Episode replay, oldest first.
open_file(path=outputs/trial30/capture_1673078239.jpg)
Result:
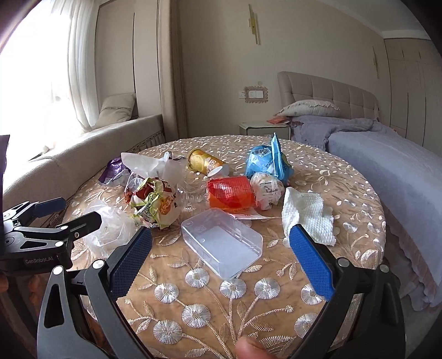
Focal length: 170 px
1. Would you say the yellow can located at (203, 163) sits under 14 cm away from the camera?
No
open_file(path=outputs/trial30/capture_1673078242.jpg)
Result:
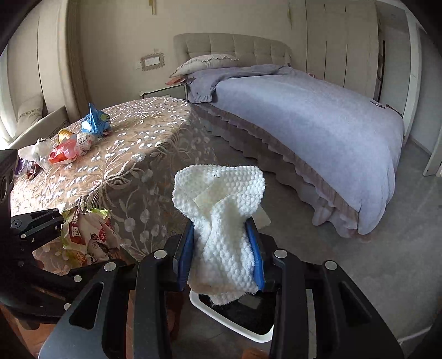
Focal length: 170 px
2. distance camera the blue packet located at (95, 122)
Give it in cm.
30.8 cm
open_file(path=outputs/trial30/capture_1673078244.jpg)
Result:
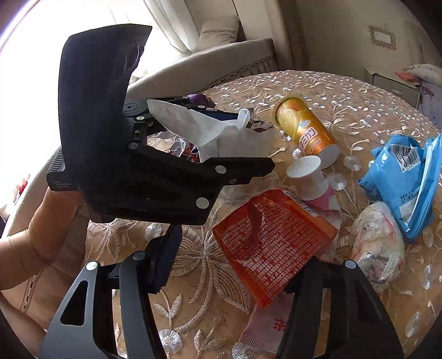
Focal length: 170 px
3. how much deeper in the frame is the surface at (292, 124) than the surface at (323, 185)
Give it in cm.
5.8 cm
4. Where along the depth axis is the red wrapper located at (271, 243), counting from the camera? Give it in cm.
8.3 cm
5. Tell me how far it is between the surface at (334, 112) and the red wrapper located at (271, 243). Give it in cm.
26.7 cm
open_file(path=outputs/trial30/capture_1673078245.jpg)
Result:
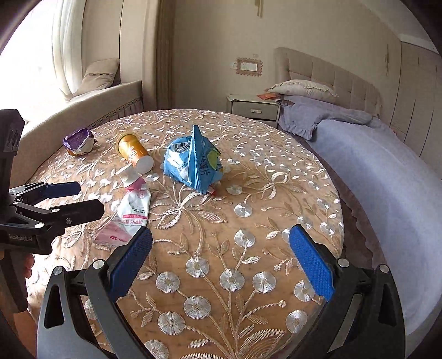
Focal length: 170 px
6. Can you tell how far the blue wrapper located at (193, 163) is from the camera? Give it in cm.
21.5 cm
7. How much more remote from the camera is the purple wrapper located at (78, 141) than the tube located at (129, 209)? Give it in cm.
9.9 cm
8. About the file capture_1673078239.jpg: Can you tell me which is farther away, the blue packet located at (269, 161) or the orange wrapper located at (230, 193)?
The blue packet
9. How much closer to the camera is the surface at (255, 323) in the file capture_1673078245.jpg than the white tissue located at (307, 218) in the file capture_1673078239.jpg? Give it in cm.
8.1 cm
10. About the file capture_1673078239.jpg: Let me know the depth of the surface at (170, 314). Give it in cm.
11.0 cm
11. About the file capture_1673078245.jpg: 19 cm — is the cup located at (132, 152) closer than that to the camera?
No
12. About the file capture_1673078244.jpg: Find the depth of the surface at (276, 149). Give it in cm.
20.2 cm
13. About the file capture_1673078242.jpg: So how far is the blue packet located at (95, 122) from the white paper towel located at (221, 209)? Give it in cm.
39.8 cm
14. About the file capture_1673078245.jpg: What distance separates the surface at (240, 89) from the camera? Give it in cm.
161.8 cm
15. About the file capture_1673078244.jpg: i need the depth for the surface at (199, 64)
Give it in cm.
49.1 cm
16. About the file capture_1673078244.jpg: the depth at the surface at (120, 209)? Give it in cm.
7.8 cm
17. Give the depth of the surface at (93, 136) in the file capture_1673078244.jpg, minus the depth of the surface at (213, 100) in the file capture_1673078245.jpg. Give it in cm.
-161.6 cm
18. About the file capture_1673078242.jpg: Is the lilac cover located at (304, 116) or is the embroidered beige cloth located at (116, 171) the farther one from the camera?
The lilac cover
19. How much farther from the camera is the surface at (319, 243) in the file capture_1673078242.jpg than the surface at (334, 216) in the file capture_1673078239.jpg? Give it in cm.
43.5 cm
